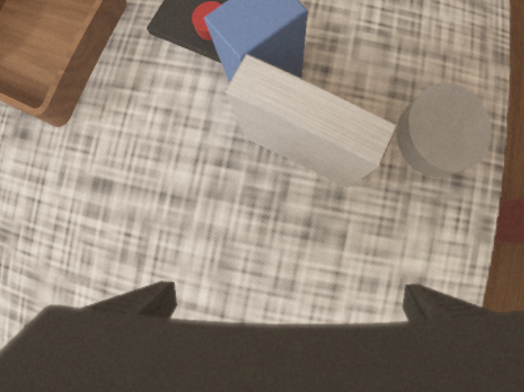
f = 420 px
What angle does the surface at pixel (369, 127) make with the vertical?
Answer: approximately 90 deg
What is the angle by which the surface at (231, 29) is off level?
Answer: approximately 0 deg
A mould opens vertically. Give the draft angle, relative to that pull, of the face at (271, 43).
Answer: approximately 1 deg
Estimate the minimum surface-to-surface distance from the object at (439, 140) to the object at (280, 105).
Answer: approximately 3 cm
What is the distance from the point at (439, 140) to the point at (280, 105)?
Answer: approximately 12 cm
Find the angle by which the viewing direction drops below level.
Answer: approximately 85 deg
